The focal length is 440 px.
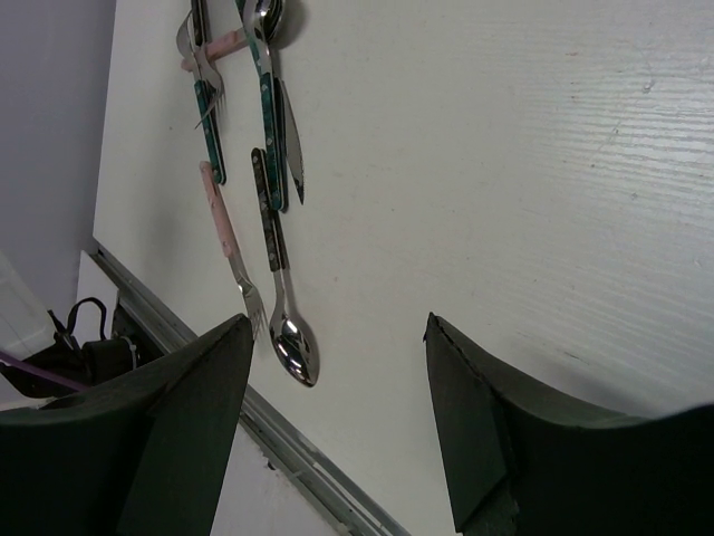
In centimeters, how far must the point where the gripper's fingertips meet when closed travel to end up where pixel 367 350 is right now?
16.5

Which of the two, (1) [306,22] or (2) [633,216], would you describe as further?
(1) [306,22]

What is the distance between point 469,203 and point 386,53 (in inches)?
4.95

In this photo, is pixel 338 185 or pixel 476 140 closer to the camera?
pixel 476 140

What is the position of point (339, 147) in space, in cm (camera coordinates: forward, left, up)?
(32.7, 1.3, 9.5)

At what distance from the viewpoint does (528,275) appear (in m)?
0.232

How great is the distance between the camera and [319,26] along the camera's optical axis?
1.120ft

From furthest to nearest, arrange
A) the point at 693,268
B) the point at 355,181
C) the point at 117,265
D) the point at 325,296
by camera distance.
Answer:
the point at 117,265 → the point at 325,296 → the point at 355,181 → the point at 693,268

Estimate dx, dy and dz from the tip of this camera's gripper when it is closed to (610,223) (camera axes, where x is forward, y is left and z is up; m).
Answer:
(0.055, -0.126, 0.041)

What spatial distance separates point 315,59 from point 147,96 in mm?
336

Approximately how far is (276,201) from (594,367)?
0.264m

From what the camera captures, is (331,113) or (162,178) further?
(162,178)

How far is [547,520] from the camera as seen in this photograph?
0.062m

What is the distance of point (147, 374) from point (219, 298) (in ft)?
1.213

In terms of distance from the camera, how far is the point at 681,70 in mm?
186

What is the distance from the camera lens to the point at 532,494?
0.062 meters

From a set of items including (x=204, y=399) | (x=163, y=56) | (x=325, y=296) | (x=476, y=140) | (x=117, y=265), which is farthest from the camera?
(x=117, y=265)

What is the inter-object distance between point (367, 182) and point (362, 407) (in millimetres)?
160

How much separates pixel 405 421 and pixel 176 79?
466 mm

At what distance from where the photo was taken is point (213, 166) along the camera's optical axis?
439 millimetres

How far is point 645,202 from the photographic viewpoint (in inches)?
7.68

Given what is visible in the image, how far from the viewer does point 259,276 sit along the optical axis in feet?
1.305

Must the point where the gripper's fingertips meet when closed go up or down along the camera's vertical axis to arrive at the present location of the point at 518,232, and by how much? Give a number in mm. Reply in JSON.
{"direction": "up", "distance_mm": 39}

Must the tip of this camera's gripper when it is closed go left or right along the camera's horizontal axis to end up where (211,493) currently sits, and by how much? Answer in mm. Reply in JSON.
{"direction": "left", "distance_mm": 30}

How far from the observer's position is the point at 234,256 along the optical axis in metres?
0.415

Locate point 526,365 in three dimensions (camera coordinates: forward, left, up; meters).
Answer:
(0.233, -0.090, -0.049)

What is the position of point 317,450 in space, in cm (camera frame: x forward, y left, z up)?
(34.8, 3.2, -14.0)
